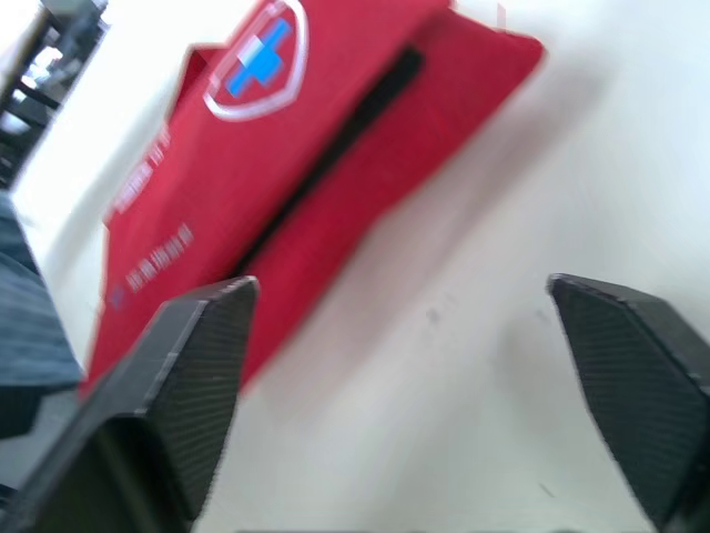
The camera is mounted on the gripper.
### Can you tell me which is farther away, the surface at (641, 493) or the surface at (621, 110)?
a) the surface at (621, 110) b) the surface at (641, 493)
a

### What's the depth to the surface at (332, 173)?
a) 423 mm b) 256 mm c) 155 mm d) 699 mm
c

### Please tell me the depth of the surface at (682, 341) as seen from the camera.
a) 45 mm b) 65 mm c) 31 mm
b

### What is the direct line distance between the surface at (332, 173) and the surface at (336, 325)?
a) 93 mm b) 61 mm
b

